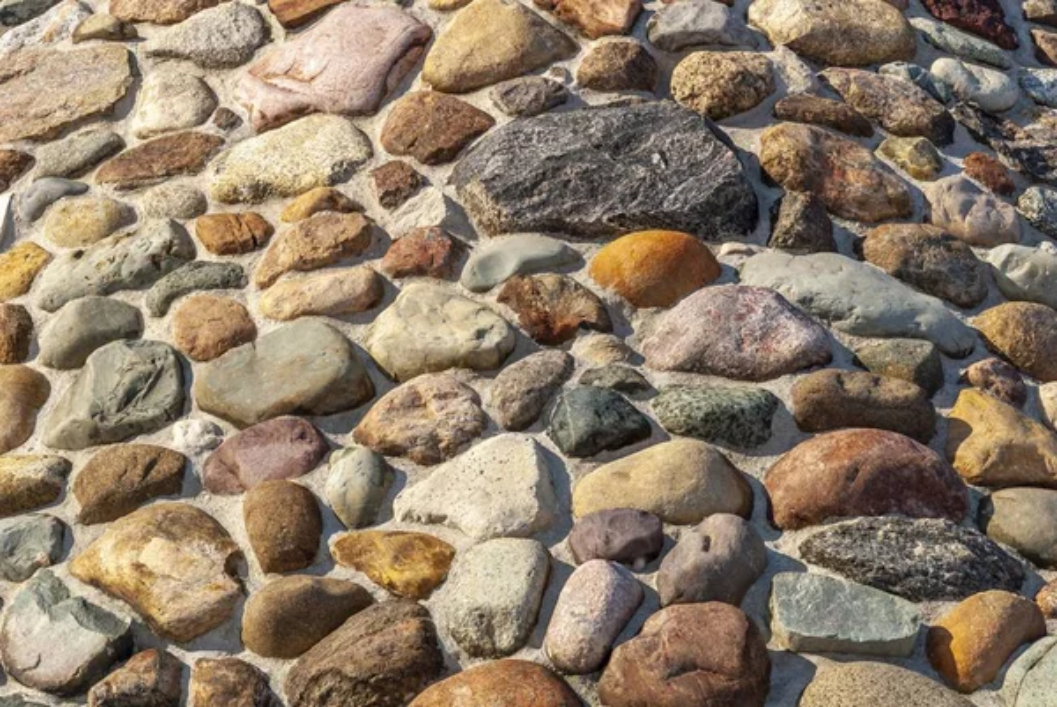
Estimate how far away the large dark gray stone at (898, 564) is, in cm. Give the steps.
Edge pixels: (802, 559), (1016, 559)
True size: about 36.2 cm
Size in pixels = 1016 - 802 = 214 px
Focal length: about 1250 px
Depth = focal length * true size / size in pixels = 1250 * 36.2 / 214 = 211.4 cm
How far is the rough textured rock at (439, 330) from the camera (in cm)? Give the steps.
Edge pixels: (364, 346), (513, 327)
True size: about 31.4 cm
Size in pixels = sqrt((513 - 364)^2 + (346 - 327)^2) = 150 px
Depth = focal length * true size / size in pixels = 1250 * 31.4 / 150 = 261.7 cm
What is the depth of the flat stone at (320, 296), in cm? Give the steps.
Edge pixels: (257, 302), (384, 286)
True size: about 28.3 cm
Size in pixels = sqrt((384 - 257)^2 + (302 - 286)^2) = 128 px
Depth = focal length * true size / size in pixels = 1250 * 28.3 / 128 = 276.4 cm
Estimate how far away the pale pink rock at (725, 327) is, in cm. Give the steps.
Edge pixels: (645, 334), (833, 353)
True size: about 37.9 cm
Size in pixels = sqrt((833 - 645)^2 + (353 - 334)^2) = 189 px
Depth = focal length * true size / size in pixels = 1250 * 37.9 / 189 = 250.7 cm
